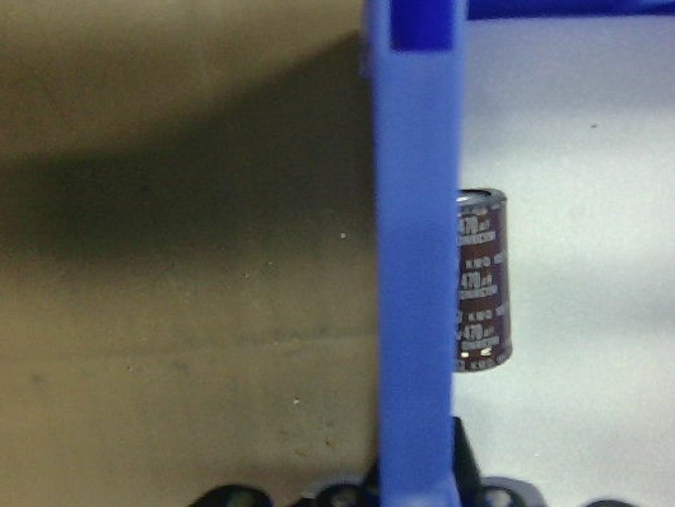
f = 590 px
Q1. Tell me the distance between the camera and the spot at pixel 144,385. Report lengths in centimetres. Roughly is fine.
A1. 25

Q2. How far does the spot at pixel 611,84 lie from the point of view of this shot? Report lengths in centimetres. Roughly is fine.
A2. 21

Q3. What's the depth of the spot at pixel 595,302 in this frame? Report lengths in centimetres. Roughly is fine.
A3. 24

Q4. the depth at the spot at pixel 13,269? Report lengths in centimetres. Roughly is fine.
A4. 24

